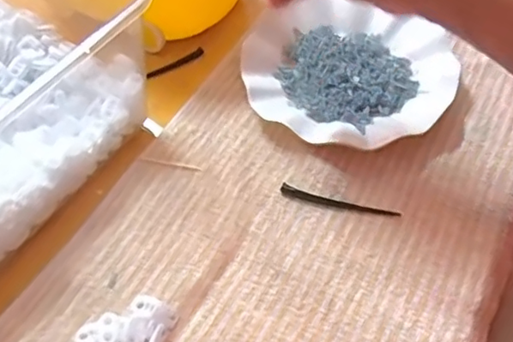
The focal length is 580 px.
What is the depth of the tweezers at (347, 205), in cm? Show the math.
Edge pixels: (280, 187), (398, 217)
Actual span parallel to the image plane: about 9.2 cm
Apparent span = sqrt((398 - 280)^2 + (217 - 187)^2) = 122 px
Depth = focal length * actual span / apparent span = 580 * 9.2 / 122 = 43.7 cm
